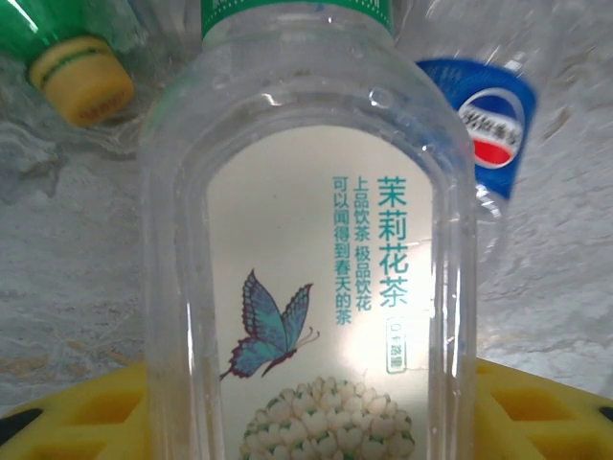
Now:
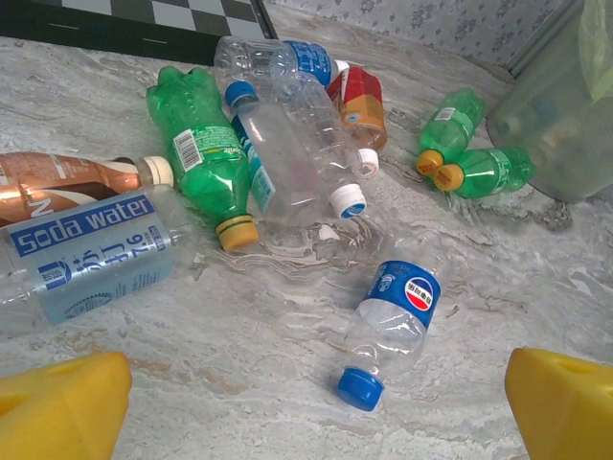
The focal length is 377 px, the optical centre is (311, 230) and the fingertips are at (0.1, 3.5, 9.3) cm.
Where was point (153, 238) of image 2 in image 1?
out of view
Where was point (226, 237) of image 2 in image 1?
[57, 92]
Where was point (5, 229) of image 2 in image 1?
out of view
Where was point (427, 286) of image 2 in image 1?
[506, 104]
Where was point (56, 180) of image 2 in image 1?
out of view
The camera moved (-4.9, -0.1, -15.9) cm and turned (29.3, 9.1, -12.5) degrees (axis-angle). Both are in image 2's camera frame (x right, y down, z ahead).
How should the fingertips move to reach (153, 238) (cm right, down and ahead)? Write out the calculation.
In image 1: out of view, so can't triangulate
Depth by eye: about 23.5 cm
Right of the camera = (x - centre x) * depth / focal length = (153 - 311) * 23.5 / 377 = -9.8 cm
Down from the camera = (y - centre y) * depth / focal length = (238 - 230) * 23.5 / 377 = 0.5 cm
Offset = (right, down, depth) - fingertips = (-9.8, 0.5, 23.5) - (0.1, 3.5, 9.3) = (-9.9, -3.0, 14.2) cm
Between the fingers? no
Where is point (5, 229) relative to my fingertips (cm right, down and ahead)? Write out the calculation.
In image 1: out of view, so can't triangulate
Depth by eye: about 20.6 cm
Right of the camera: about -17.0 cm
Down from the camera: about -0.1 cm
Offset = (right, down, depth) - fingertips = (-17.0, -0.1, 20.6) - (0.1, 3.5, 9.3) = (-17.1, -3.6, 11.3) cm
Between the fingers? no
